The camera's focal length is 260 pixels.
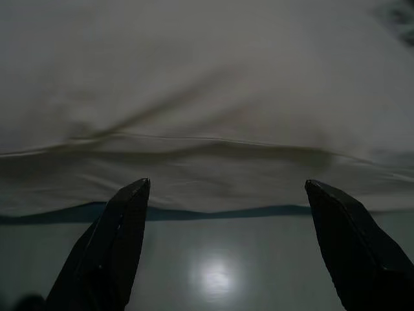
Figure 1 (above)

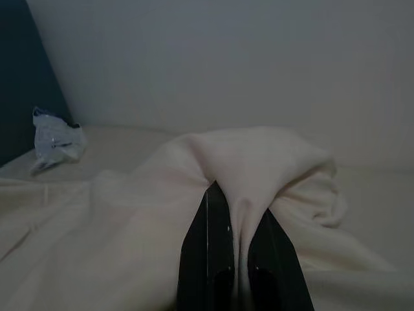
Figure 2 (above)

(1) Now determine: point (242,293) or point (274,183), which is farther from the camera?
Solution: Between point (242,293) and point (274,183), the more distant from the lens is point (274,183).
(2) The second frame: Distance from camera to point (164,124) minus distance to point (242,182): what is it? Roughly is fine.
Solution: From the viewpoint, point (164,124) is farther than point (242,182) by approximately 868 mm.
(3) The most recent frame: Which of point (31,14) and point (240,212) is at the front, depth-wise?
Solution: Of point (31,14) and point (240,212), nearest the camera position is point (240,212).
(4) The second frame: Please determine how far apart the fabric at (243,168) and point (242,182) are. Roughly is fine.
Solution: The distance separating the fabric at (243,168) and point (242,182) is roughly 9 mm.
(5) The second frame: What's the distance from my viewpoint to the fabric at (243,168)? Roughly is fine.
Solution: The estimated depth of the fabric at (243,168) from the camera is 100 mm.
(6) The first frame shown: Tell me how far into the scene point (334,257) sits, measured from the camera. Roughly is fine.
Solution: Looking through the camera, point (334,257) is about 87 mm away.
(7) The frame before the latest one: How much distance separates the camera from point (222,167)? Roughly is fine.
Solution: In camera coordinates, point (222,167) has a depth of 370 mm.
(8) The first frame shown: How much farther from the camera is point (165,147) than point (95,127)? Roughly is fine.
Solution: The offset in depth of point (165,147) relative to point (95,127) is 57 mm.
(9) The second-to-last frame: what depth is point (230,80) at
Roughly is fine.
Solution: The scene depth at point (230,80) is 243 mm.
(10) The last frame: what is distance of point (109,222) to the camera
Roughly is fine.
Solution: The camera sees point (109,222) at a depth of 111 mm.
